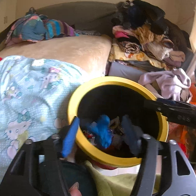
Q: Does the gap between the lens and the yellow-rimmed black bin at pixel 112,80 exceed 76cm? Return JSON.
A: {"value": false}
Q: How far away from the viewer does the spot at 97,25 sit? Measure in centimetres. Return JSON.
A: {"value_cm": 113.5}
Q: What's the depth to the spot at 108,59? Measure in centimetres. Return JSON.
A: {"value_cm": 92.6}
Q: Which is farther away in this picture, the spot at 34,83 or the spot at 70,143? Return JSON.
A: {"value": "spot at 34,83"}
